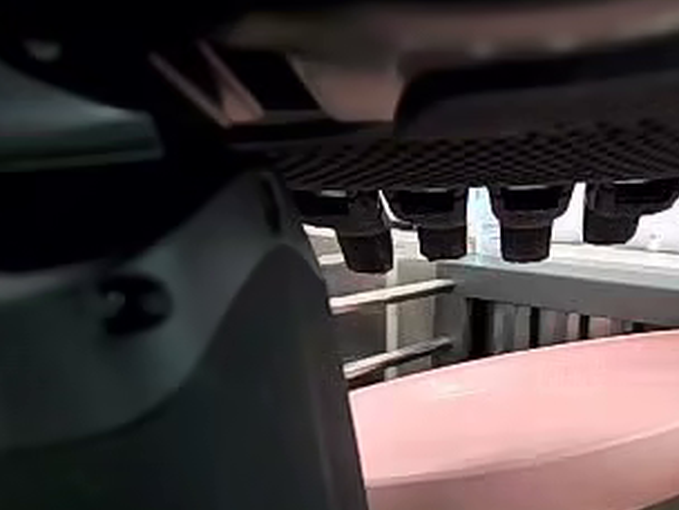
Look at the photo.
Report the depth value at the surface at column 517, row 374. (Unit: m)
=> 0.281 m.
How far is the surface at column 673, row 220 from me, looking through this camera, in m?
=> 0.429 m.
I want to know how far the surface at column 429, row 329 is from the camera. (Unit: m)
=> 0.368 m.
